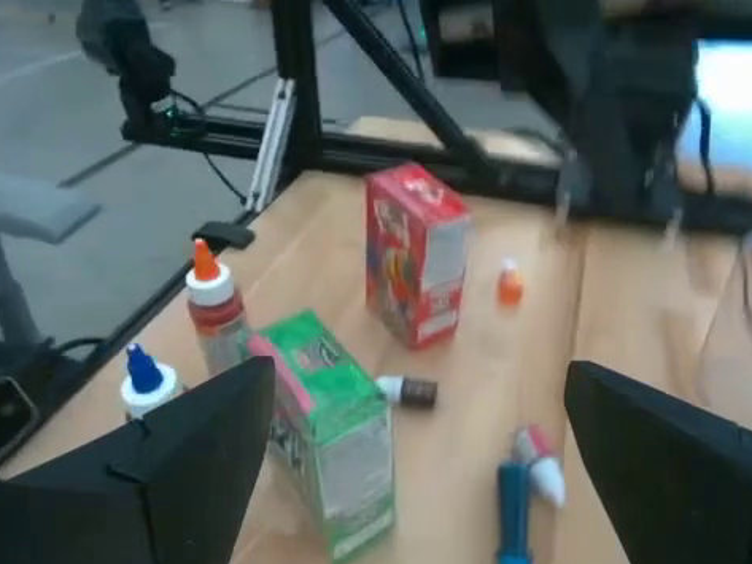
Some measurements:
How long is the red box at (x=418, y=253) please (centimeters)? about 13.5 cm
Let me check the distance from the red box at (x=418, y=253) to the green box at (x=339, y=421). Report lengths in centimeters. about 16.2 cm
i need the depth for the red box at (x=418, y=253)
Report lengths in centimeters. about 34.2 cm
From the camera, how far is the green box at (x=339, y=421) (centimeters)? about 20.6 cm
